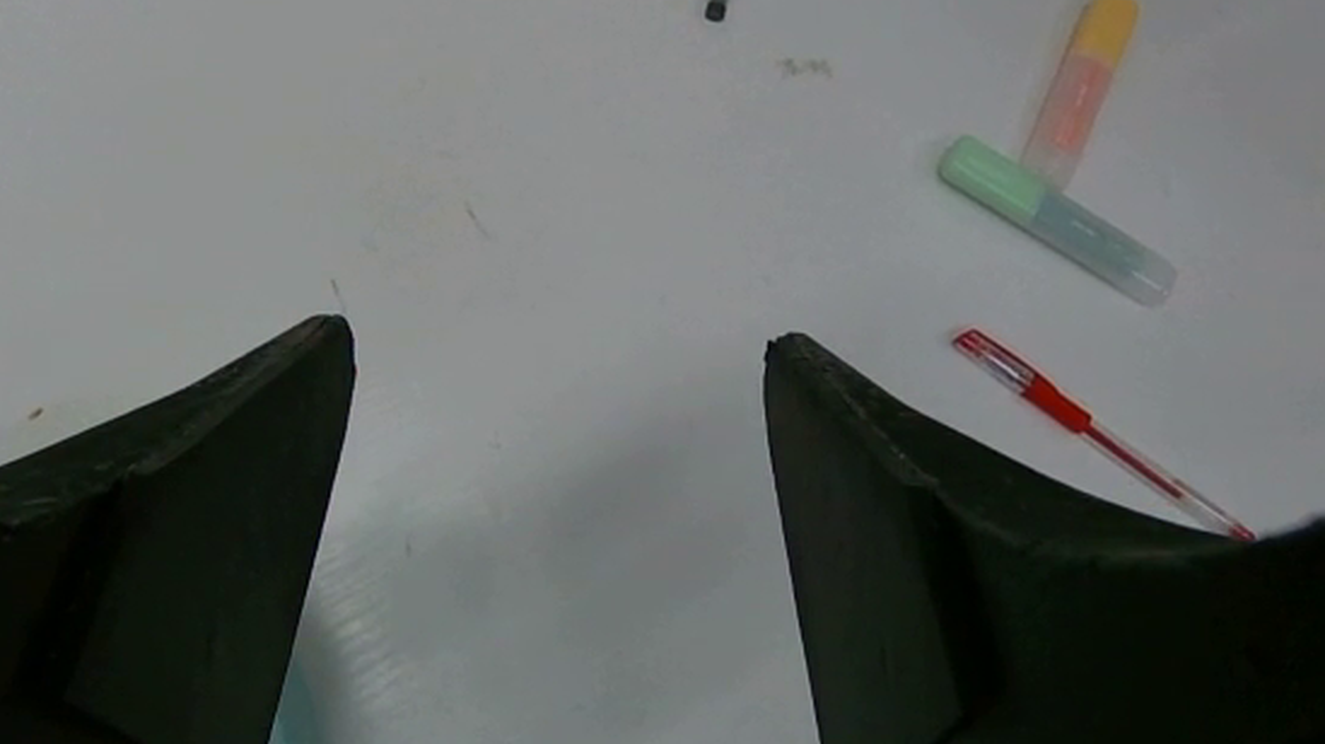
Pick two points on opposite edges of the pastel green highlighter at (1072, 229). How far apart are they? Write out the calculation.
Real size ≈ 12.1 cm
Endpoints: (946, 151), (1169, 289)
Size in the image = √((1169 − 946)² + (289 − 151)²) = 262 px
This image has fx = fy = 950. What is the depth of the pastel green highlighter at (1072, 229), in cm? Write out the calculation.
Depth = focal length × real size / size in the image = 950 × 12.1 / 262 = 43.9 cm
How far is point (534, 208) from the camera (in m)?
0.408
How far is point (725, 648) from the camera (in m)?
0.358
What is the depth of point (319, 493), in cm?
13.7
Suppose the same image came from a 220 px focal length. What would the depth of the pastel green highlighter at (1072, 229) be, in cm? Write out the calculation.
Depth = focal length × real size / size in the image = 220 × 12.1 / 262 = 10.2 cm
